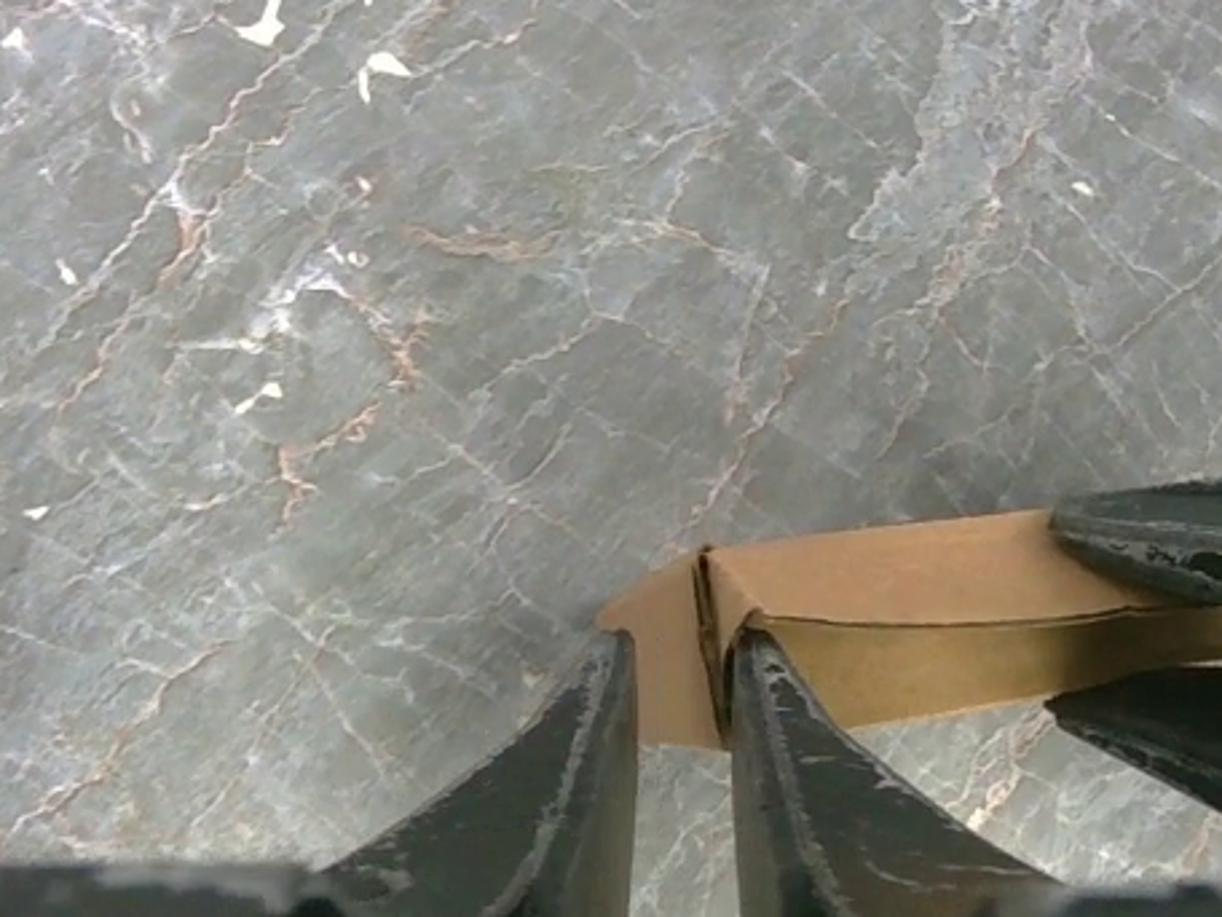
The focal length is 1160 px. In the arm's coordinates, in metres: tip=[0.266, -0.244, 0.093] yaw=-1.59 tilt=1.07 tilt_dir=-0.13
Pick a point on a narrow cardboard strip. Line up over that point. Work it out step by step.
Narrow cardboard strip: at (933, 618)
Spot straight below the gripper: (677, 661)
Offset right in the image ≈ 0.032 m
Offset up in the image ≈ 0.005 m
Image right, in the arm's axes = (cos(yaw), sin(yaw)) = (cos(-1.59), sin(-1.59)) = (-0.019, -1.000)
Image up, in the arm's axes = (-sin(yaw), cos(yaw)) = (1.000, -0.019)
Move = offset right × image right + offset up × image up = 0.032 × (-0.019, -1.000) + 0.005 × (1.000, -0.019) = (0.004, -0.032) m
New position = tip + move = (0.266, -0.244) + (0.004, -0.032) = (0.270, -0.276) m
Length of the move = √(0.004² + (-0.032)²) = 0.032 m
Already lined up (within 0.02 m)? 0.032 ≥ 0.02, so no
